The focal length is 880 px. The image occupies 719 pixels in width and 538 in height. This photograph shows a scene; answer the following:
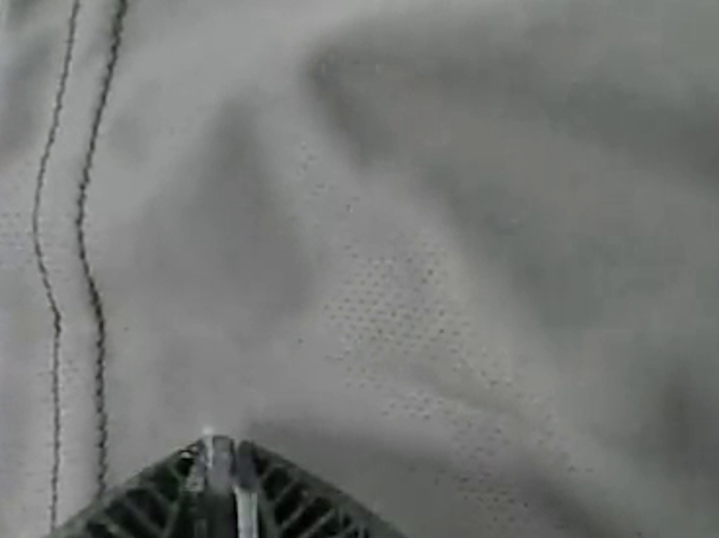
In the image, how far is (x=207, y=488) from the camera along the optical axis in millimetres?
124

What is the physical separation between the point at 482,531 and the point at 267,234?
0.055 m

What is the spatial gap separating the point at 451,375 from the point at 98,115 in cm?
6.8

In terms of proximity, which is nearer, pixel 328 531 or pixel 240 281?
pixel 328 531

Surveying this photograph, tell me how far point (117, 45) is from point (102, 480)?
6.9 cm

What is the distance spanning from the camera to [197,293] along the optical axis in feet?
0.451

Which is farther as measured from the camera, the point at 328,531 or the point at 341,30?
the point at 341,30

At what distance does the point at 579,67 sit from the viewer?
13.4 cm

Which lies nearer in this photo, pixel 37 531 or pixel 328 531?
pixel 328 531

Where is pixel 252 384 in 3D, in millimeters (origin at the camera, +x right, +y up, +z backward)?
(-17, -18, -136)

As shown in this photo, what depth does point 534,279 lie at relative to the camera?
0.441 feet

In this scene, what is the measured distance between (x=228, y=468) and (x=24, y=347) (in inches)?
1.54

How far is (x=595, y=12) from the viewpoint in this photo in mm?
133

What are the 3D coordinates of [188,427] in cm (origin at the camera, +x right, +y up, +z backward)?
(-2.7, -2.5, -13.6)

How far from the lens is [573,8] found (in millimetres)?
133

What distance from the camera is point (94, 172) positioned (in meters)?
0.137

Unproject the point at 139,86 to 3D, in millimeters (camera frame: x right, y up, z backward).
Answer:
(-35, 29, -139)

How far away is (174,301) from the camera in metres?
0.137

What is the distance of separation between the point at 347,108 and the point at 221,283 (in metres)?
0.033

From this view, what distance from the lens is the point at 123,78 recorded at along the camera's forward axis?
139 millimetres

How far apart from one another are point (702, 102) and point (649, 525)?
6.0cm
